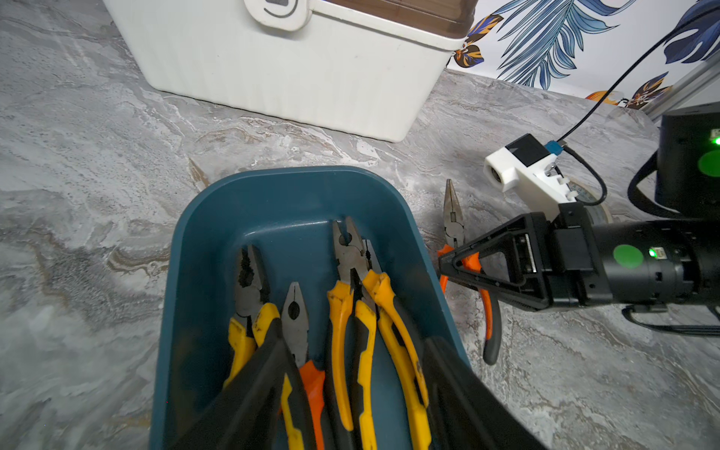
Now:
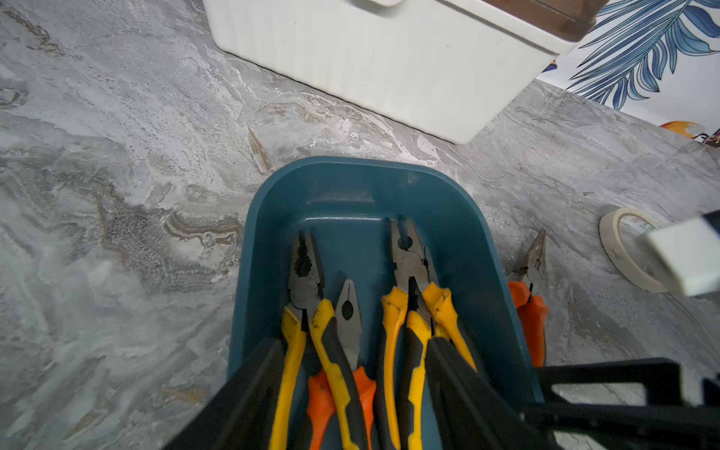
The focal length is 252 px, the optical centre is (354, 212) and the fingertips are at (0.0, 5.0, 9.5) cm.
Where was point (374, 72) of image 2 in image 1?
[300, 89]
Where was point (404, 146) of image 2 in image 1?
[344, 151]
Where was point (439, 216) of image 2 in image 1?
[374, 210]
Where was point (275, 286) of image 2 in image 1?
[221, 300]
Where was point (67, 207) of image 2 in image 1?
[4, 261]
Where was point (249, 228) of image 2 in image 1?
[175, 249]
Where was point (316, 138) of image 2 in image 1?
[257, 158]
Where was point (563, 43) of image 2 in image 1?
[452, 41]
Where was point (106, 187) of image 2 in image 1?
[45, 236]
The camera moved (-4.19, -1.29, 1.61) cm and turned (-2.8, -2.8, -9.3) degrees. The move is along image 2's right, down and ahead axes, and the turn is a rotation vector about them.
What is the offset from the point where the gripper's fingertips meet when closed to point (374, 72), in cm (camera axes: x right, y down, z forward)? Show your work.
In image 1: (300, 89)
Lens distortion: small
Without the rotation = (300, 89) rotated by (2.8, 2.8, 9.3) degrees = (333, 68)
Parallax in x = 333 − 374 = -41 px
Pixels from centre = 333 − 354 = -21 px
Depth = (focal length × move right − pixels from centre × move ahead) / parallax = (252 × (-4.19) − (-21) × 1.61) / (-41) = (-1055.88 − (-33.81)) / (-41) = -1022.07 / (-41) = 24.9 cm
Right of the camera ≈ 1.9 cm
Down from the camera ≈ -13.0 cm
Offset = (right, down, depth) − fingertips = (1.9, -13.0, 24.9) − (0.0, 5.0, 9.5) = (1.9, -18.0, 15.4) cm
Would closing now pinch that exact spot? no
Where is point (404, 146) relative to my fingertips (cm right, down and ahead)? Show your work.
In image 1: (344, 151)
Lens distortion: small
Without the rotation = (344, 151) rotated by (2.8, 2.8, 9.3) degrees = (367, 138)
Parallax in x = 367 − 404 = -37 px
Pixels from centre = 367 − 354 = 13 px
Depth = (focal length × move right − pixels from centre × move ahead) / parallax = (252 × (-4.19) − 13 × 1.61) / (-37) = (-1055.88 − 20.93) / (-37) = -1076.81 / (-37) = 29.1 cm
Right of the camera ≈ 5.7 cm
Down from the camera ≈ -7.2 cm
Offset = (right, down, depth) − fingertips = (5.7, -7.2, 29.1) − (0.0, 5.0, 9.5) = (5.7, -12.2, 19.6) cm
Would closing now pinch that exact spot? no
